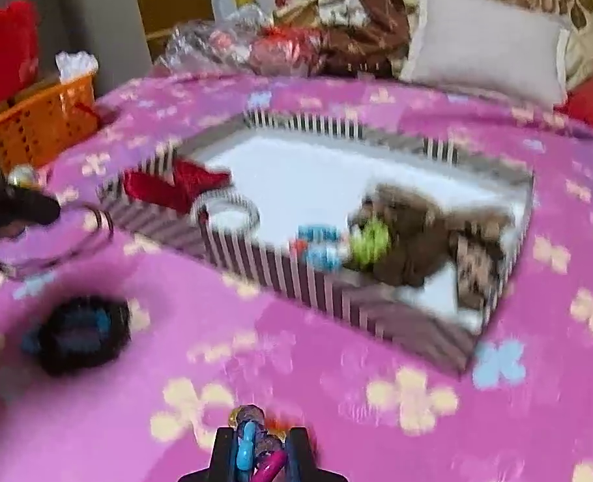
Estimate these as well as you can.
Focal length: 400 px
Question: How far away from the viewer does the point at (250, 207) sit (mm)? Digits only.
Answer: 338

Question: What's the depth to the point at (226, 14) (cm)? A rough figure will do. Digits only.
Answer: 126

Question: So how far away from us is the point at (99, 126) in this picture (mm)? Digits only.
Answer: 677

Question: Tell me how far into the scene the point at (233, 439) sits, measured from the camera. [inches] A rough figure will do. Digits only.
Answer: 4

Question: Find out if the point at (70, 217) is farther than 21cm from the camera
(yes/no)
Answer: Yes

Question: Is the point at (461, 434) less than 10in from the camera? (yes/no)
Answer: Yes

